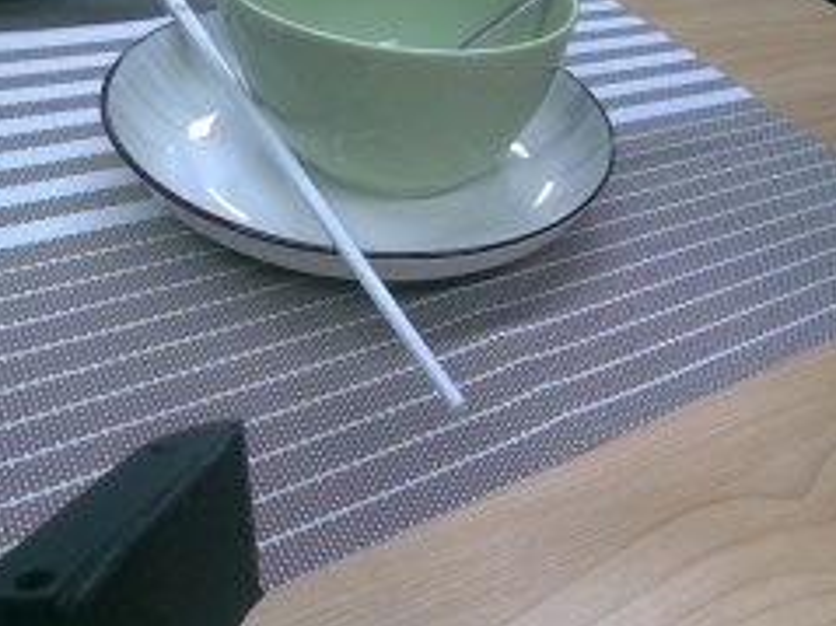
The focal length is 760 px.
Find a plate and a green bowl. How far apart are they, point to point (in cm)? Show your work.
Plate: pixel (194, 166), depth: about 26.8 cm
Green bowl: pixel (400, 110), depth: about 23.0 cm
Gap across the image: about 7.8 cm
Depth gap = 26.8 - 23.0 = 3.8 cm
Straight-line distance = sqrt(gap across the image^2 + depth gap^2) = sqrt(7.8^2 + 3.8^2) = 8.7 cm
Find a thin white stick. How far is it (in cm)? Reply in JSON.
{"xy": [344, 243], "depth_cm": 21.0}
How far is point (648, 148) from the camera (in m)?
0.35
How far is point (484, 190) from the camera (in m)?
0.29
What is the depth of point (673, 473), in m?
0.22
